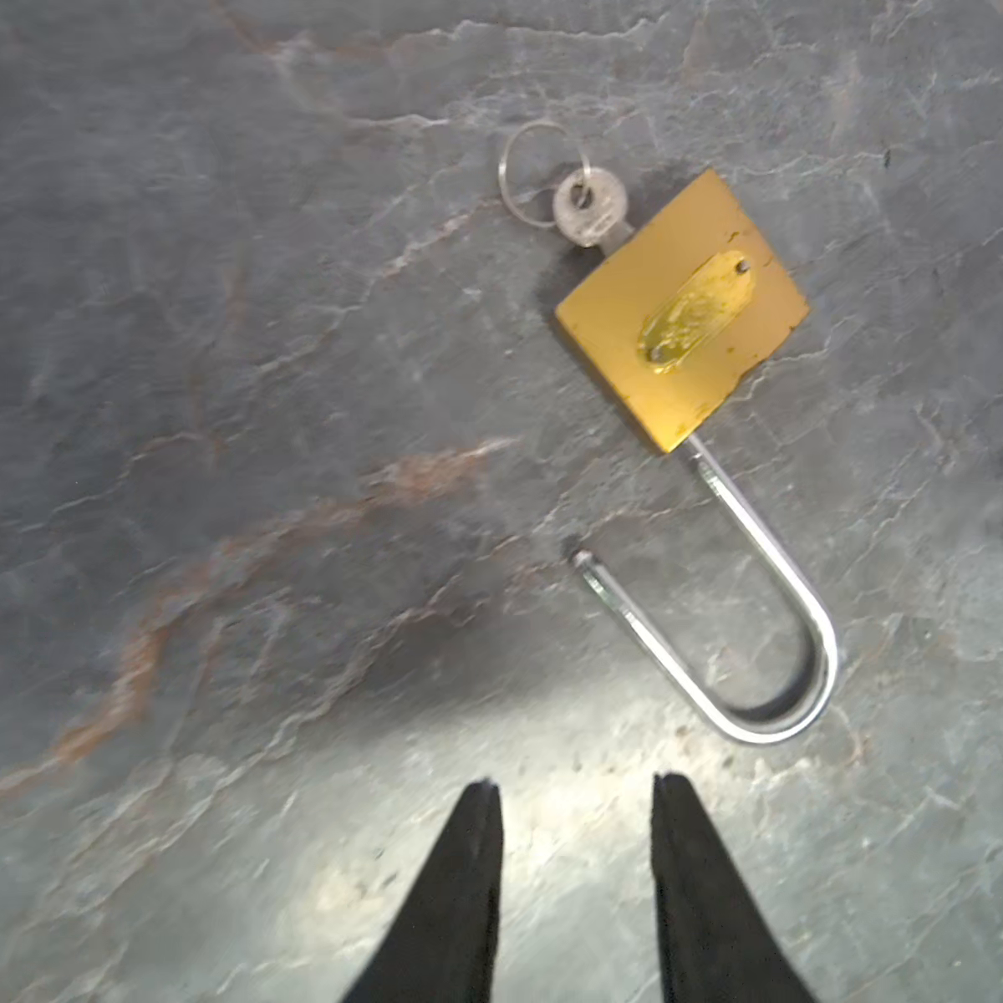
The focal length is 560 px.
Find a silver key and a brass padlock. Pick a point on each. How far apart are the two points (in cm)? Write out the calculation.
Silver key: pixel (587, 206), depth ≈ 14.9 cm
Brass padlock: pixel (687, 308), depth ≈ 14.3 cm
Difference across the image ≈ 3.7 cm
Depth difference = 14.9 − 14.3 = 0.6 cm
Straight-line distance = √(difference across the image² + depth difference²) = √(3.7² + 0.6²) = 3.7 cm
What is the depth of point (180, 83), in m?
0.133
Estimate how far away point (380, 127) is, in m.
0.142
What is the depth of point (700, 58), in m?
0.161
